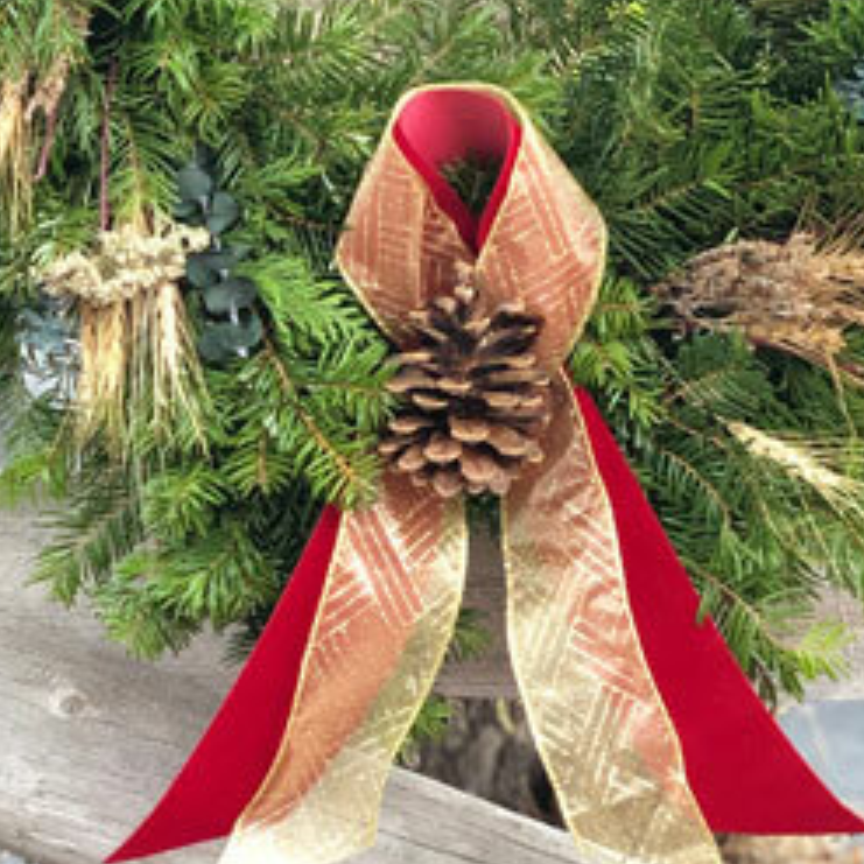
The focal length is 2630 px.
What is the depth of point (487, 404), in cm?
95.4
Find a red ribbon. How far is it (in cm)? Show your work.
Pixel: (655, 592)
Opposite edges: (397, 117), (718, 830)
Span in the image = sqrt((718 - 397)^2 + (830 - 117)^2) = 782 px
Physical span: about 29.1 cm
Depth = focal length * physical span / span in the image = 2630 * 29.1 / 782 = 97.9 cm
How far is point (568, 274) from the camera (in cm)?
94.7
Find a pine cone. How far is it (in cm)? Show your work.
Pixel: (466, 393)
Opposite edges: (456, 494), (470, 271)
Span in the image = sqrt((470 - 456)^2 + (494 - 271)^2) = 223 px
Physical span: about 8.2 cm
Depth = focal length * physical span / span in the image = 2630 * 8.2 / 223 = 96.7 cm
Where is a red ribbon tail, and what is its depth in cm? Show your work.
Pixel: (708, 680)
Opposite edges: (578, 393), (788, 834)
Span in the image = sqrt((788 - 578)^2 + (834 - 393)^2) = 488 px
Physical span: about 18.2 cm
Depth = focal length * physical span / span in the image = 2630 * 18.2 / 488 = 98.1 cm
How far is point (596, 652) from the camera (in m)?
0.97
